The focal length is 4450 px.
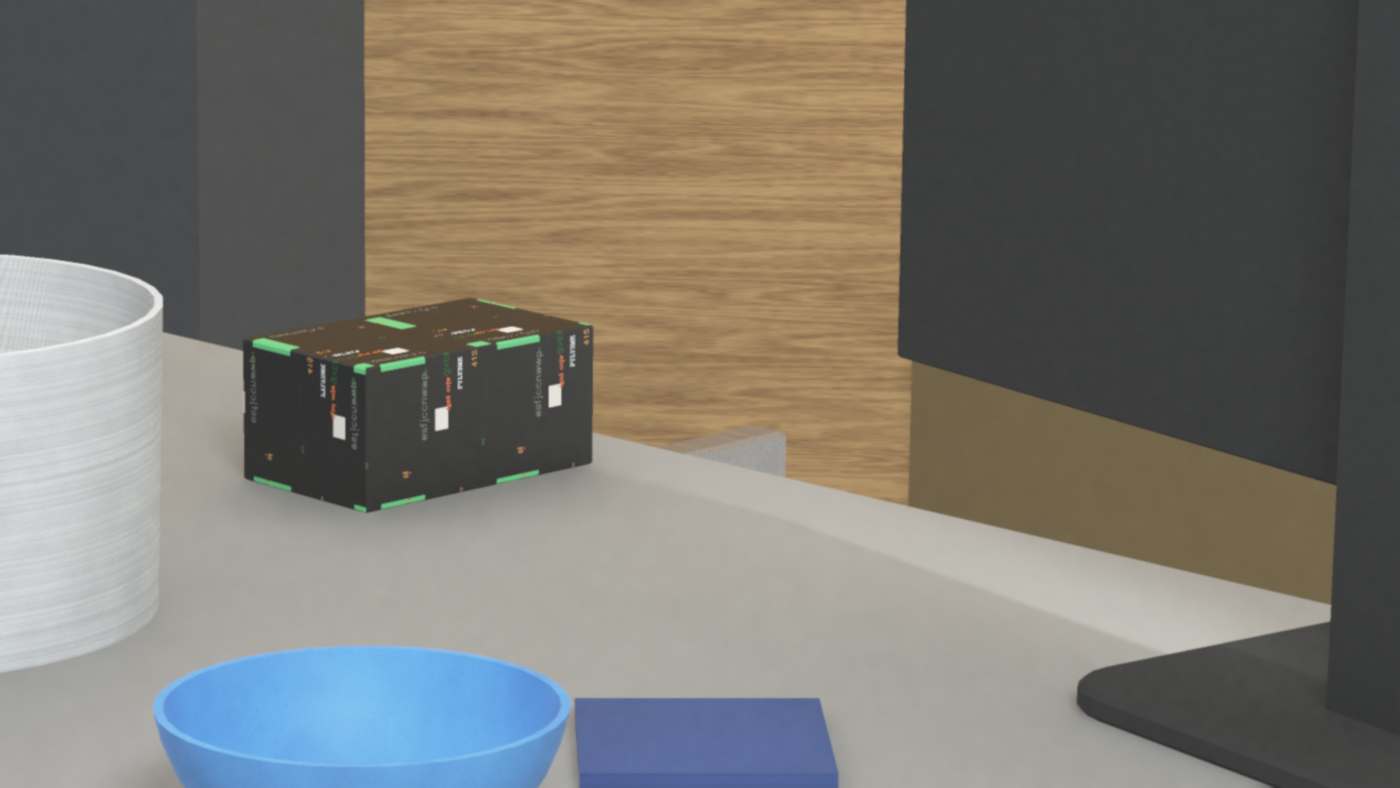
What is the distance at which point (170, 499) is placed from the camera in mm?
1816

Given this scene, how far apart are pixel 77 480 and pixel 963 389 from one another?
8.759 feet

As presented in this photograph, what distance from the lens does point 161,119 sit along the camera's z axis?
130.97 inches

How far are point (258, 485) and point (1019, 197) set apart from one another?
0.370m

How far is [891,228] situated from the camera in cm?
422.0

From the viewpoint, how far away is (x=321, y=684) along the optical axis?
1.435m

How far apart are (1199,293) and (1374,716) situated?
175 mm

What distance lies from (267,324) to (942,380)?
100.8cm

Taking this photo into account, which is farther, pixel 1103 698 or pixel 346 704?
pixel 1103 698

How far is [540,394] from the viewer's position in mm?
1856

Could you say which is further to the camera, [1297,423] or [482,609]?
[482,609]

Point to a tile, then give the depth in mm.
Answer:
(703, 743), 1480 mm

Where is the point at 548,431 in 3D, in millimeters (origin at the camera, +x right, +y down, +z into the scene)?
(-63, 16, 1863)

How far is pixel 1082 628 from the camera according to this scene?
164.7cm

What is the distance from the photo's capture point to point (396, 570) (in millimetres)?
1713

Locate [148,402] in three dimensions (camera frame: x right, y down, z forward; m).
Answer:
(-0.200, 0.003, 1.615)

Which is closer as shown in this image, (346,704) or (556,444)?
(346,704)

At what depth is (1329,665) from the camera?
1511mm
